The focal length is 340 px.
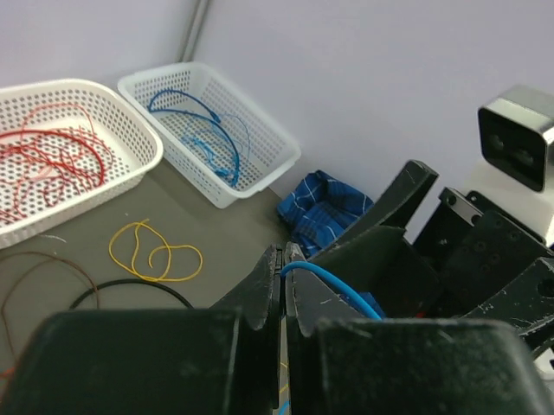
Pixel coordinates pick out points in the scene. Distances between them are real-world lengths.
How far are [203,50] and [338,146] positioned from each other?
1.321 feet

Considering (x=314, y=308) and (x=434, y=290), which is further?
(x=434, y=290)

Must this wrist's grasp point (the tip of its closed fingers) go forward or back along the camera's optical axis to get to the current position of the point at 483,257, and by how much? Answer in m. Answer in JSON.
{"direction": "forward", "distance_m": 0.035}

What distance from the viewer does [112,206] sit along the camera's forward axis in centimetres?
60.9

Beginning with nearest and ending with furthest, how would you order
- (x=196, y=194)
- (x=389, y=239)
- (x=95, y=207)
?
1. (x=389, y=239)
2. (x=95, y=207)
3. (x=196, y=194)

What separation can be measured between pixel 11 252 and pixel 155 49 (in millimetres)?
505

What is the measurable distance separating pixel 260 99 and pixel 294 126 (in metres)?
0.106

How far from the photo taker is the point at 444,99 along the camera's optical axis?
0.589 m

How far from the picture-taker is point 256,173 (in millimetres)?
835

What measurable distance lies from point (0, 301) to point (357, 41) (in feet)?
2.303

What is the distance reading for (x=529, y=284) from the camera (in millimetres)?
147

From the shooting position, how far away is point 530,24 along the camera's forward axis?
48.4 centimetres

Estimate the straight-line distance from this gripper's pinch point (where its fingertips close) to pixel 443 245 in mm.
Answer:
123

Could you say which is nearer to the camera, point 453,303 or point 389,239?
point 453,303

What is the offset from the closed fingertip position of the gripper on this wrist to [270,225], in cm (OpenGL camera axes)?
(-2.6, -1.9, -61.3)

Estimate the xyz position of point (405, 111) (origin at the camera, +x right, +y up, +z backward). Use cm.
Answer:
(23.4, 18.1, -63.5)

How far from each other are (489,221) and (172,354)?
0.648ft

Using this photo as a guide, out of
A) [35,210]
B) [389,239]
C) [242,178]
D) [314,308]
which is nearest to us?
[314,308]

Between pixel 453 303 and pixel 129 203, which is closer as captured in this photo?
pixel 453 303

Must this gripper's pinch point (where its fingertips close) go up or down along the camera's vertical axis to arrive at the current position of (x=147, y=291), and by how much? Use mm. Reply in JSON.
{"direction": "down", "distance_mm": 118}

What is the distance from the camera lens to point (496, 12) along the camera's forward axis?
19.57 inches

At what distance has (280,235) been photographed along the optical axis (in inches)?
29.80

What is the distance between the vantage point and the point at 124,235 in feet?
1.925

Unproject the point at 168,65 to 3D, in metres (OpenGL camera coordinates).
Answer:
(-0.255, 0.322, -0.757)

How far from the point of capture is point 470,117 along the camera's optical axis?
0.578 m

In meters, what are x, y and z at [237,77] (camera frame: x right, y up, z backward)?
(-0.105, 0.313, -0.806)

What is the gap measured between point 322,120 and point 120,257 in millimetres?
484
